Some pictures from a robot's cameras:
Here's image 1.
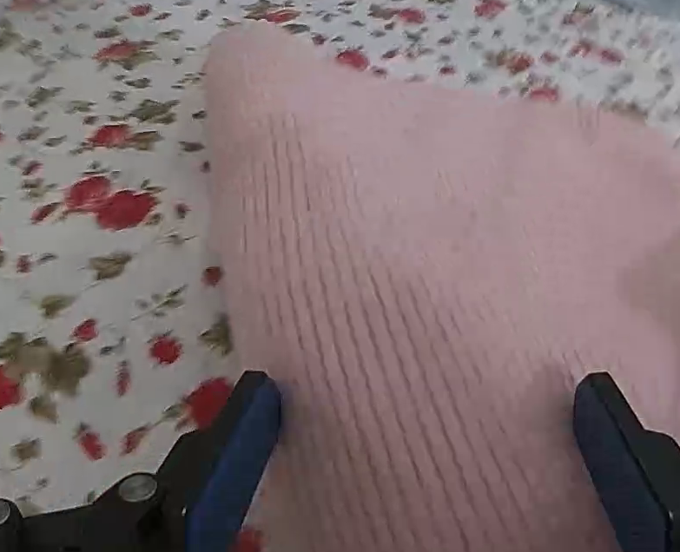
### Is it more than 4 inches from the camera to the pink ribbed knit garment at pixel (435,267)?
Yes.

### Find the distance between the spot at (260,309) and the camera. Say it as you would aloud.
Five inches.

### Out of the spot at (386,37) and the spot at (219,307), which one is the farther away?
The spot at (386,37).

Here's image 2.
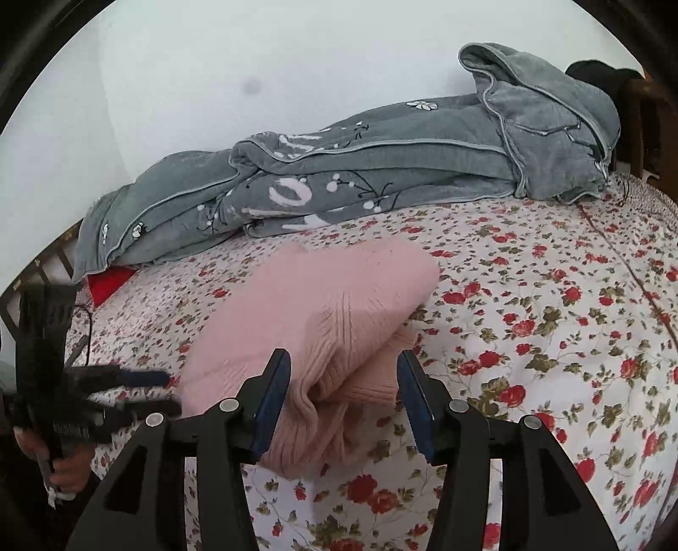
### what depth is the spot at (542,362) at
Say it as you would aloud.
Six inches.

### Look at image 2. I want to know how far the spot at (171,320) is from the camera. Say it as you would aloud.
Fifteen inches.

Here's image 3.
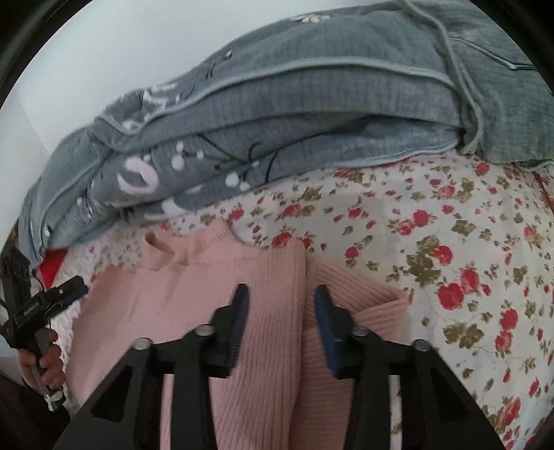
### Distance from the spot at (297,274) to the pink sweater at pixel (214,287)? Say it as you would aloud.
Three inches.

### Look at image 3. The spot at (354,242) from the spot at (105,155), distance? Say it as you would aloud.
Nineteen inches.

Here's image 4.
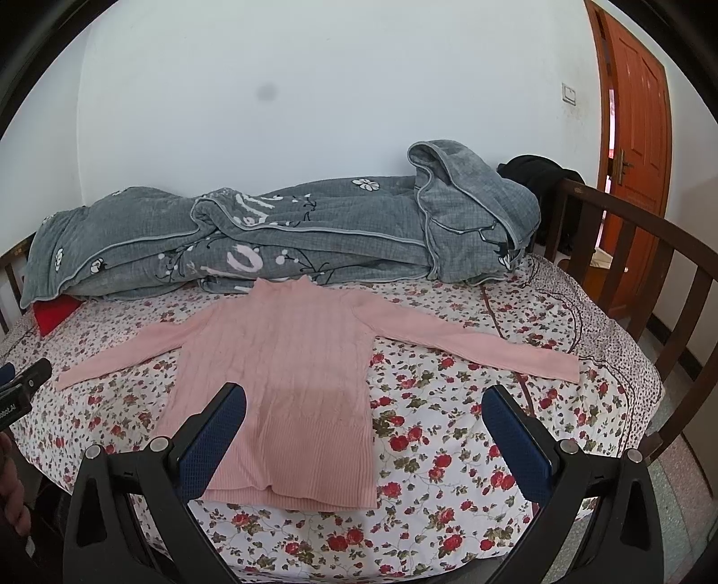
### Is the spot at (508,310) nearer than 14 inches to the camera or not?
No.

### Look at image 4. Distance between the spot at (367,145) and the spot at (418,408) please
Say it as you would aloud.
Thirty-three inches.

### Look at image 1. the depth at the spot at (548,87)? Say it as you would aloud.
Twelve inches.

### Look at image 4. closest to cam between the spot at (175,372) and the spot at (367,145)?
The spot at (175,372).

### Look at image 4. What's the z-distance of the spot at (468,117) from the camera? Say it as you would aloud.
Thirty-one inches.

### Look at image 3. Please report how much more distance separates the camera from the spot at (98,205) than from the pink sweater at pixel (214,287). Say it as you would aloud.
Five inches.

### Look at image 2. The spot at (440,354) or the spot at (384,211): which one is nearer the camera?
The spot at (440,354).

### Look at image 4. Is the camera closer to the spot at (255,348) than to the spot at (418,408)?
No.

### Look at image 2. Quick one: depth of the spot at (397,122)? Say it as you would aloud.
Eighteen inches.

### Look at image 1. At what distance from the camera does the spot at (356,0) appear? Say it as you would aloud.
Thirteen inches.

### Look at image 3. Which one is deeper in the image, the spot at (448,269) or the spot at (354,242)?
The spot at (354,242).

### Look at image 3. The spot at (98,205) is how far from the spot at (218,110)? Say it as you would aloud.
Thirteen inches.

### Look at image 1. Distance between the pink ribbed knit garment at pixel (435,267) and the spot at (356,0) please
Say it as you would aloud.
Ten inches.

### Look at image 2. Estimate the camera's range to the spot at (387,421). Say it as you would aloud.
Six inches.

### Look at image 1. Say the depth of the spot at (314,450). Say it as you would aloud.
Five inches.

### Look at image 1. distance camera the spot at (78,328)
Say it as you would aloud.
Seven inches.

